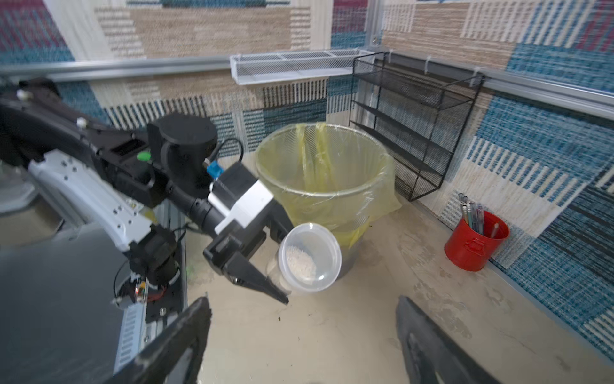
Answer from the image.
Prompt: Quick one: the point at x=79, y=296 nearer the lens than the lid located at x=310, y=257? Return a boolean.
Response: False

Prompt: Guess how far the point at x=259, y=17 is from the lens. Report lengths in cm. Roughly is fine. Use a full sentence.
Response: Looking through the camera, the point at x=259, y=17 is about 60cm away.

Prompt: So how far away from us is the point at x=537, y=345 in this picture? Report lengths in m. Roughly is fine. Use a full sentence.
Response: The point at x=537, y=345 has a depth from the camera of 0.42m.

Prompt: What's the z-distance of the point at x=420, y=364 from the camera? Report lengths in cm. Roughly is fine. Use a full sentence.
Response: From the lens, the point at x=420, y=364 is about 8cm away.

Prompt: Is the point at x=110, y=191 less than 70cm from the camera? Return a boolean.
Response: True

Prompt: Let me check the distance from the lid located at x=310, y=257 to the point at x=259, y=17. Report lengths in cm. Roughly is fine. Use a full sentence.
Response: The distance from the lid located at x=310, y=257 to the point at x=259, y=17 is 66cm.

